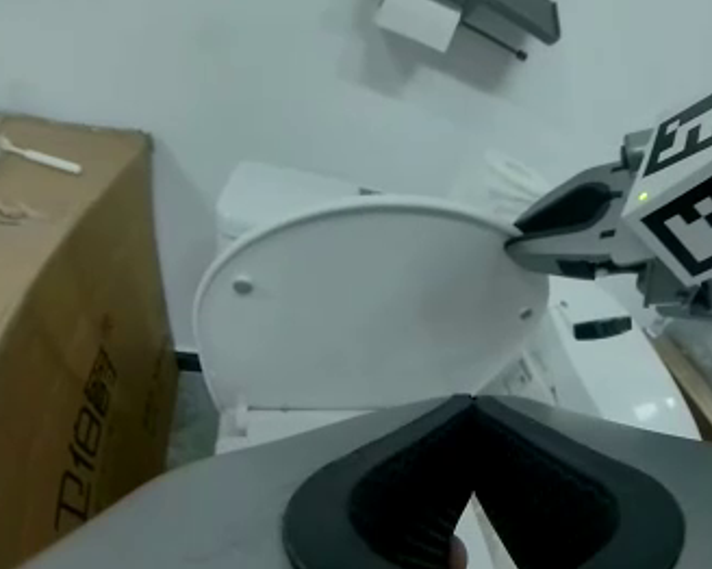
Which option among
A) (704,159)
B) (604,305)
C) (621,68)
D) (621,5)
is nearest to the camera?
(704,159)

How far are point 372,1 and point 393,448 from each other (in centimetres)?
53.5

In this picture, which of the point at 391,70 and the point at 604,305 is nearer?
the point at 391,70

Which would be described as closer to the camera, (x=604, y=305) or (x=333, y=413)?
(x=333, y=413)

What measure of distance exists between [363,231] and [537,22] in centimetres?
40.3

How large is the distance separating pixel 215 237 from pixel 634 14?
0.923 m

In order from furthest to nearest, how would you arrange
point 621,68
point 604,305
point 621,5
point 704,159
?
point 604,305 → point 621,68 → point 621,5 → point 704,159

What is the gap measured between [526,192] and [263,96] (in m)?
0.420

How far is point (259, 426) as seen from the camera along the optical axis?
1.511 ft

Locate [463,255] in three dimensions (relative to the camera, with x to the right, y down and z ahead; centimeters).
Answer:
(9.0, -2.4, 26.8)

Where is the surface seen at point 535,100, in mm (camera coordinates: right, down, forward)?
(312, -339, 481)

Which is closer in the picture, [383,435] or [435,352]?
[383,435]

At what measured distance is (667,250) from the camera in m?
0.115

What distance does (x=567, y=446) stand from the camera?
0.068 meters

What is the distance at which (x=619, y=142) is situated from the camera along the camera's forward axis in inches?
20.91

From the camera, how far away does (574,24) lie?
1.215 feet

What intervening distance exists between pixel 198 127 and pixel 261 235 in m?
0.388

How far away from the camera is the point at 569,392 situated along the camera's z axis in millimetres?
597

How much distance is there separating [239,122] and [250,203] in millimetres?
260

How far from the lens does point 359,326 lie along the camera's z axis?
0.331m

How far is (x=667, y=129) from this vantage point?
0.114 meters

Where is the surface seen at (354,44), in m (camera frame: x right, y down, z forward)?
(-0.023, -0.354, 0.427)

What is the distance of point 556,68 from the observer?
433mm
